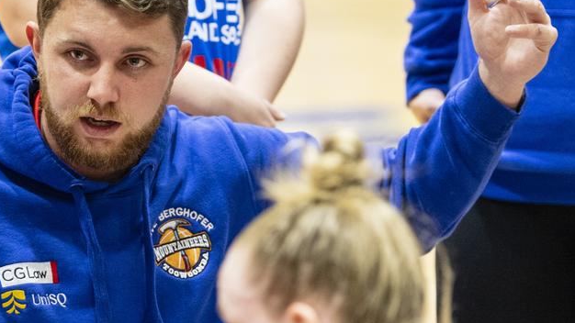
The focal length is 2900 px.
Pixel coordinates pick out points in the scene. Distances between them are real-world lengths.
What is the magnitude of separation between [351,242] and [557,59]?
6.91 ft

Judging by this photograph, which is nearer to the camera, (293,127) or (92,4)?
(92,4)

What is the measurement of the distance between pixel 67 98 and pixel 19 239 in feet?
0.78

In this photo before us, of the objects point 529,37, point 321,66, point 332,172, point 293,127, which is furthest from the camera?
point 321,66

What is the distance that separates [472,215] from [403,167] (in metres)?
0.53

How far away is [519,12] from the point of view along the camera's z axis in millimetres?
4415

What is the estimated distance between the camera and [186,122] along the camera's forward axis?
4.89m

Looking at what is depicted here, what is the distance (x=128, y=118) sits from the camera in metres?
4.46

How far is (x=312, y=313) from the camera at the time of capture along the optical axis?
2.97 meters

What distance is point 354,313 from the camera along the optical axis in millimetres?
2973

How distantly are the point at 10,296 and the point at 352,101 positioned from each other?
491 inches

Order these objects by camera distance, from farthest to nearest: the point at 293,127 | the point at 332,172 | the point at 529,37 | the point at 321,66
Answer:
the point at 321,66 > the point at 293,127 > the point at 529,37 > the point at 332,172

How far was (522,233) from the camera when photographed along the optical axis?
5.12 metres

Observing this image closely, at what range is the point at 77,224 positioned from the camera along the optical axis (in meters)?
4.56

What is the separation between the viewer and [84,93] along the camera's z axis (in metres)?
4.41

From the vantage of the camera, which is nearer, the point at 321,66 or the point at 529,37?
the point at 529,37

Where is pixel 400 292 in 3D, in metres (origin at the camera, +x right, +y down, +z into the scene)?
(0.12, 0.13, 2.99)

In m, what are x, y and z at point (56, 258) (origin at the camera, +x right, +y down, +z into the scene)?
(-0.36, 0.15, 4.49)

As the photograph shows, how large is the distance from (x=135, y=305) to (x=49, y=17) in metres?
0.47

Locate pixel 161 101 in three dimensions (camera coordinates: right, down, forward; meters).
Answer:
(-0.20, -0.09, 4.54)

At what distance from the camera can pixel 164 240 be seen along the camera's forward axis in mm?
4655

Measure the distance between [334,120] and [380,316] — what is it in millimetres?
12453
